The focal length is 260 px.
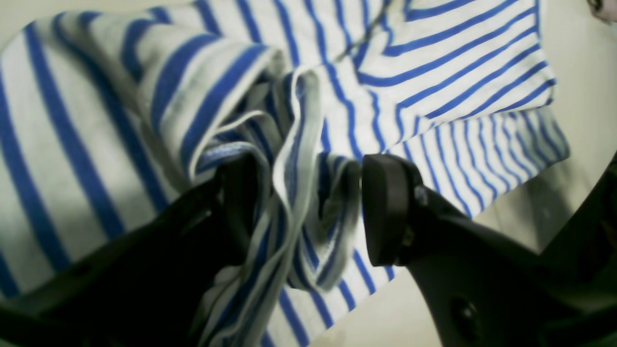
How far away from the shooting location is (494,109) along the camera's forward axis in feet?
0.708

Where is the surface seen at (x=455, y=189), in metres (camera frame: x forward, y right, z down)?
(0.213, 0.115, 0.011)

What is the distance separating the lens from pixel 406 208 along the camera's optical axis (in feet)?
0.268

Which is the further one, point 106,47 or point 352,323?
point 352,323

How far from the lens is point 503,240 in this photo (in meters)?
0.061

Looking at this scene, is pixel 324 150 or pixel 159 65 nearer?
pixel 159 65

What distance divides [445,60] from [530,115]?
144mm

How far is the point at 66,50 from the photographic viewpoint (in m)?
0.115

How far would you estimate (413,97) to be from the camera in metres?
0.180

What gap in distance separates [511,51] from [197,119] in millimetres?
258

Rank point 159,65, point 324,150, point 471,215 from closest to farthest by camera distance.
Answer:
point 159,65 → point 324,150 → point 471,215

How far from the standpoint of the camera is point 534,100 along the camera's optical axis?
9.38 inches

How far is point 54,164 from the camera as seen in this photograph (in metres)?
0.114

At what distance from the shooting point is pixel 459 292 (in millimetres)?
70

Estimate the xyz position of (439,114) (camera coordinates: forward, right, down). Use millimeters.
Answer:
(191, 92, -45)

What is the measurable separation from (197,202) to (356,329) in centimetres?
15.3

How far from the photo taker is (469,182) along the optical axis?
0.220 meters

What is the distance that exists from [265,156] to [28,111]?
0.105 meters

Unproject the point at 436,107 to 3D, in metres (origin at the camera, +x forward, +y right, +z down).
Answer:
(0.189, 0.089, -0.050)

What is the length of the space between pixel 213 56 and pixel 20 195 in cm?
10.4

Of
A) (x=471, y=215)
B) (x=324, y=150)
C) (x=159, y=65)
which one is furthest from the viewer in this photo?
(x=471, y=215)

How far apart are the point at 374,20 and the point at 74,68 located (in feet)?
0.543

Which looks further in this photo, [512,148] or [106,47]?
[512,148]
